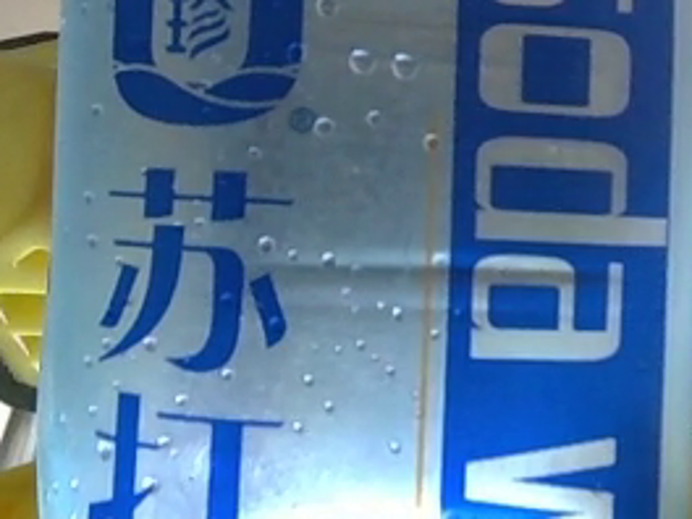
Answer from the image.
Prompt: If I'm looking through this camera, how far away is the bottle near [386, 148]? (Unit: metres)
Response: 0.066 metres

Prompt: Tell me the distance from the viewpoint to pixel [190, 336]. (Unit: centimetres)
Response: 6.7 centimetres

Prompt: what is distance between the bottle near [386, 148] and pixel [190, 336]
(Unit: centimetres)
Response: 1.7 centimetres

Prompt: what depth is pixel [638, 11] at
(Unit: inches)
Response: 2.6 inches

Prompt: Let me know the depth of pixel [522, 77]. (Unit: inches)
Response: 2.6 inches

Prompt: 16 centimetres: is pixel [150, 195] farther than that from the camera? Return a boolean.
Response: false

